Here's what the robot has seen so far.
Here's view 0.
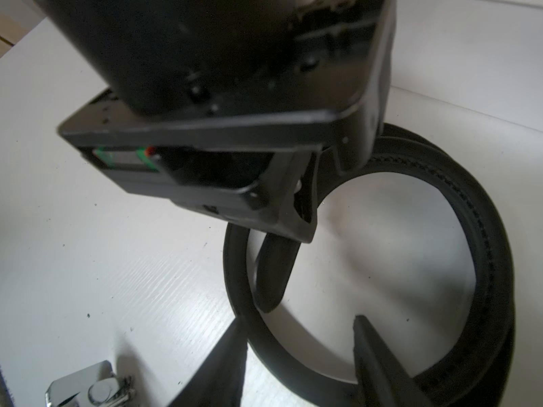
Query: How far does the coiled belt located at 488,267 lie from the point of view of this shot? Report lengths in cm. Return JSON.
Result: {"answer_cm": 12.3}
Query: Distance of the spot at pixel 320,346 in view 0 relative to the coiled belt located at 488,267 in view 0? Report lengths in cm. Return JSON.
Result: {"answer_cm": 11.6}
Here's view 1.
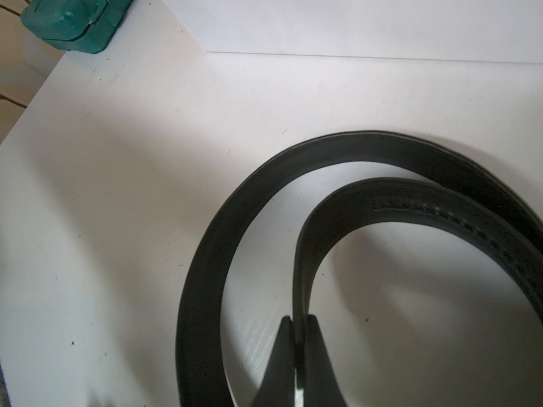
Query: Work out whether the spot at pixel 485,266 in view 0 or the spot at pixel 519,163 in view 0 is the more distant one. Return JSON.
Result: {"answer": "spot at pixel 519,163 in view 0"}
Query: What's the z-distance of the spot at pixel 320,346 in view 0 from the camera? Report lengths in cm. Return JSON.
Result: {"answer_cm": 15.8}
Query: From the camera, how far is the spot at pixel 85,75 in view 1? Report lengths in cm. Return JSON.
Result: {"answer_cm": 38.2}
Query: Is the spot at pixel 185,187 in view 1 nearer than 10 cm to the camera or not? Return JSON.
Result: {"answer": false}
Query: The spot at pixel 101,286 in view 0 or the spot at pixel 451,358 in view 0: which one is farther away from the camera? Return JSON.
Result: {"answer": "spot at pixel 101,286 in view 0"}
